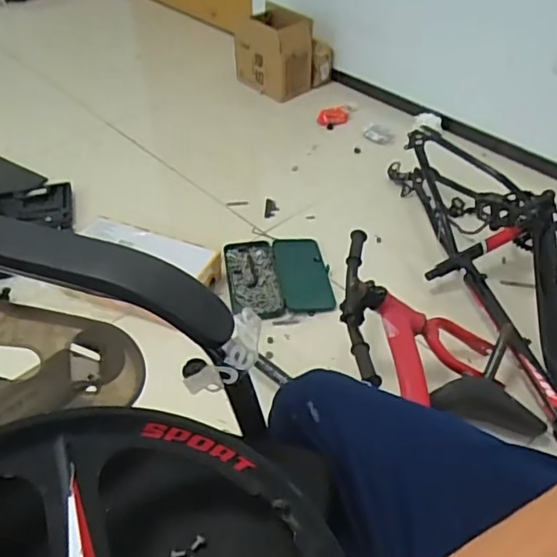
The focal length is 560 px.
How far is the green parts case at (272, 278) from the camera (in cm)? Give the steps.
Endpoints: (226, 277), (329, 277)
True span ≈ 25.2 cm
Apparent span = 329 - 226 = 103 px
Depth = focal length × true span / apparent span = 560 × 25.2 / 103 = 137.0 cm
